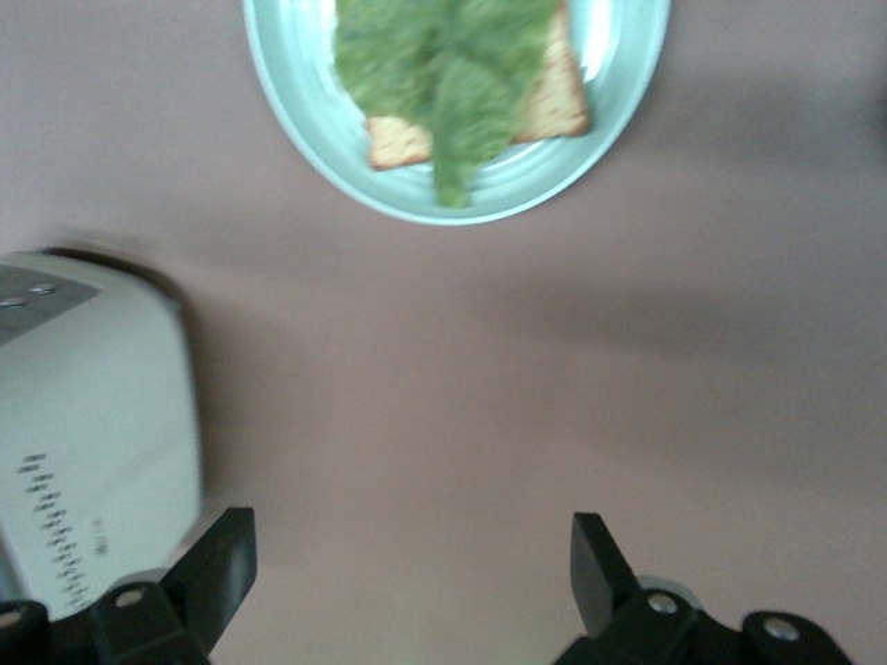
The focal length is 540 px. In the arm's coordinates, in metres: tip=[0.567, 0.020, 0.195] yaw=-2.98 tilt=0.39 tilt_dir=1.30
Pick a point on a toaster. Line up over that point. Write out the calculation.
Toaster: pixel (83, 417)
Spot straight below the gripper: (483, 304)
Error right in the image ≈ -0.208 m
Error up in the image ≈ -0.035 m
Image right, in the arm's axes = (cos(yaw), sin(yaw)) = (cos(-2.98), sin(-2.98)) = (-0.987, -0.161)
Image up, in the arm's axes = (-sin(yaw), cos(yaw)) = (0.161, -0.987)
Move = error right × image right + error up × image up = -0.208 × (-0.987, -0.161) + (-0.035) × (0.161, -0.987) = (0.200, 0.068) m
Goal = tip + move = (0.567, 0.020) + (0.200, 0.068) = (0.767, 0.088) m
Distance to move = √(0.200² + 0.068²) = 0.211 m
Already lined up (within 0.02 m)? 0.211 ≥ 0.02, so no
